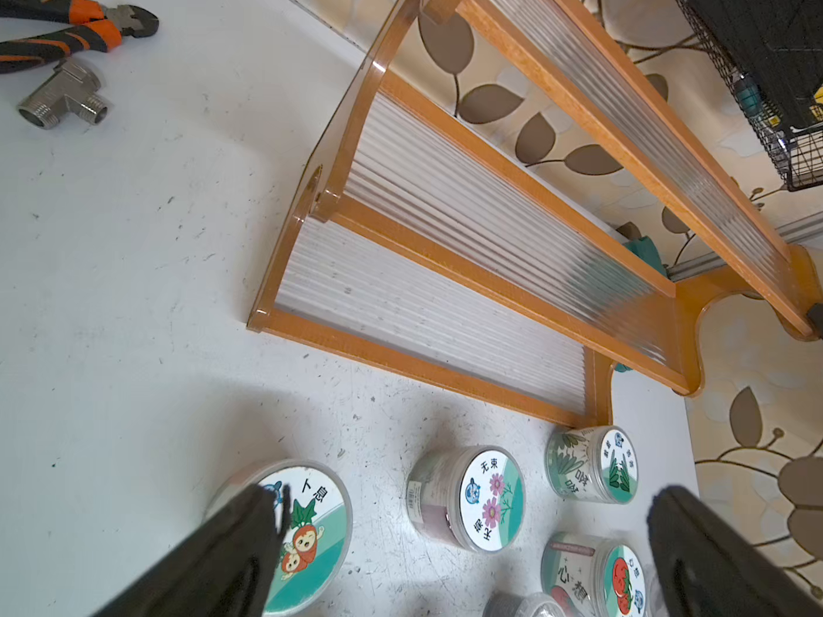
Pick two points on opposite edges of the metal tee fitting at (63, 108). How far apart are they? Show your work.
Physical span ≈ 5.5 cm
Endpoints: (43, 128), (97, 76)
Apparent span = √((97 - 43)² + (128 - 76)²) = 75 px
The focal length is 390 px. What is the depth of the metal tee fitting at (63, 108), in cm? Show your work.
Distance from the camera = focal length · physical span / apparent span = 390 · 5.5 / 75 = 28.6 cm
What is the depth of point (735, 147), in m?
0.664
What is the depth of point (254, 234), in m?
0.376
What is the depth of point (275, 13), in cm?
46.7
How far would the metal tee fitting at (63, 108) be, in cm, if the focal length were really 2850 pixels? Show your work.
Distance from the camera = focal length · physical span / apparent span = 2850 · 5.5 / 75 = 209.0 cm
